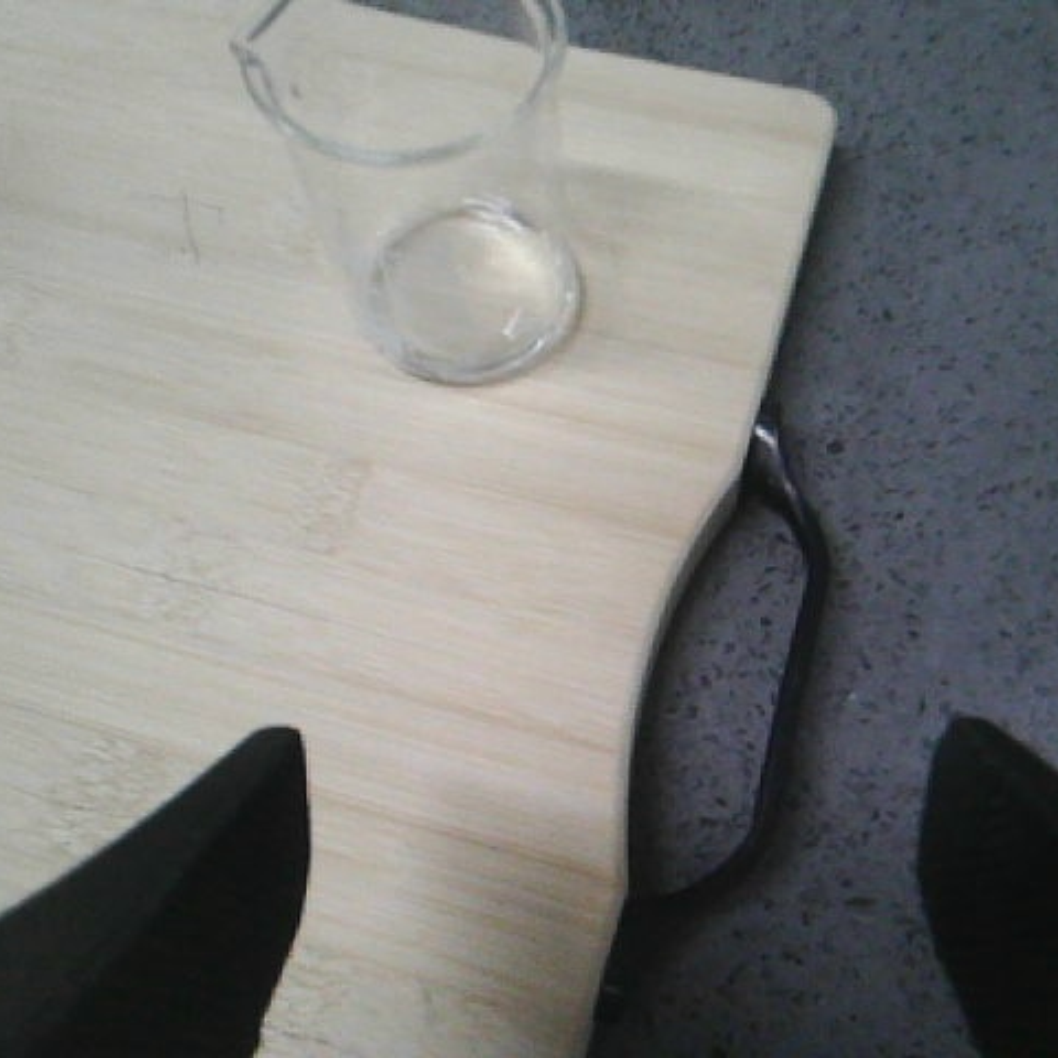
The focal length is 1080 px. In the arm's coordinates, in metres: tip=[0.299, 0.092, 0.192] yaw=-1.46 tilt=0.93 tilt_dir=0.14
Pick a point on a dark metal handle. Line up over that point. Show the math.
Dark metal handle: at (651, 915)
Spot straight below the gripper: (656, 921)
Gap right in the image ≈ -0.001 m
Gap up in the image ≈ 0.001 m
Image right, in the arm's axes = (cos(yaw), sin(yaw)) = (cos(-1.46), sin(-1.46)) = (0.111, -0.994)
Image up, in the arm's axes = (-sin(yaw), cos(yaw)) = (0.994, 0.111)
Move = gap right * image right + gap up * image up = -0.001 * (0.111, -0.994) + 0.001 * (0.994, 0.111) = (0.001, 0.001) m
New position = tip + move = (0.299, 0.092) + (0.001, 0.001) = (0.300, 0.093) m
Distance to move = sqrt(0.001^2 + 0.001^2) = 0.001 m
Lined up before moving (within 0.02 m)? 0.001 < 0.02, so yes
